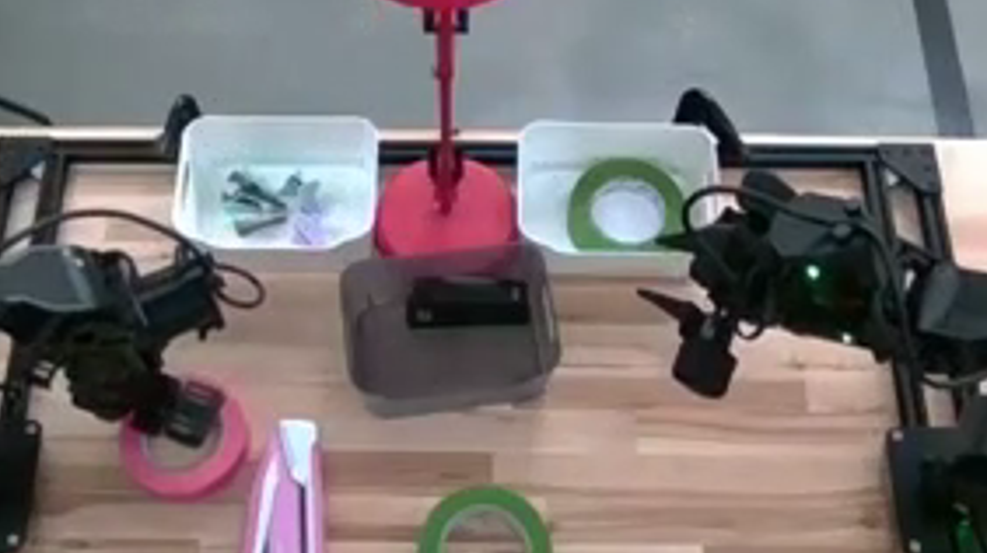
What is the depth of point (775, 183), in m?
0.912
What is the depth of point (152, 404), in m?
1.003
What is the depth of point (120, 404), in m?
0.976
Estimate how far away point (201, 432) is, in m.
0.974
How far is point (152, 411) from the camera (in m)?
0.992
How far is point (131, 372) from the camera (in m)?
0.945
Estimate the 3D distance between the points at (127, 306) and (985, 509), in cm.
72.7
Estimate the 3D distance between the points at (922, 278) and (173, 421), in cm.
61.8
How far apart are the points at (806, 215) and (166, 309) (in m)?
0.501
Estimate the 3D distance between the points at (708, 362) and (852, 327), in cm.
11.4
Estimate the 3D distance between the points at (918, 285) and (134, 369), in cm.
62.7
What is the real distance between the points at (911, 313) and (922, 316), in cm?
0.8
